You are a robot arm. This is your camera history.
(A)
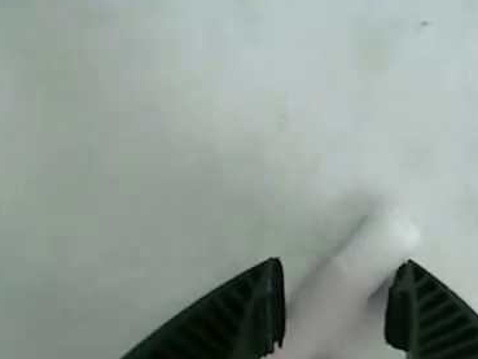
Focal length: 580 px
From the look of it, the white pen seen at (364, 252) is 14.6 cm from the camera.
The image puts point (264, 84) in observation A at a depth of 15.1 cm.
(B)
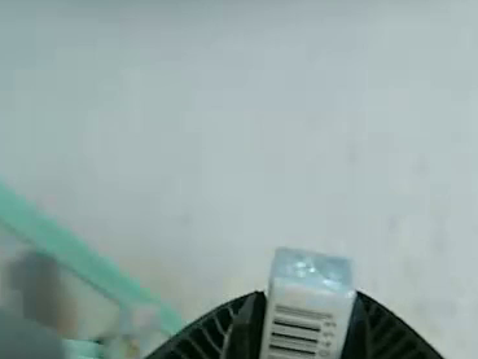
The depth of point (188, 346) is 11.2 cm.
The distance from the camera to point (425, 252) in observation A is 14.5 cm.
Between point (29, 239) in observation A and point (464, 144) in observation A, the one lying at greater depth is point (29, 239) in observation A.
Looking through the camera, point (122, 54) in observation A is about 16.0 cm away.
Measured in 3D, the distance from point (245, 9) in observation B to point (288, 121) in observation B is 10.7 cm.
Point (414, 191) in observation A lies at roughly 14.5 cm from the camera.
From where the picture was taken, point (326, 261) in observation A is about 15.0 cm away.
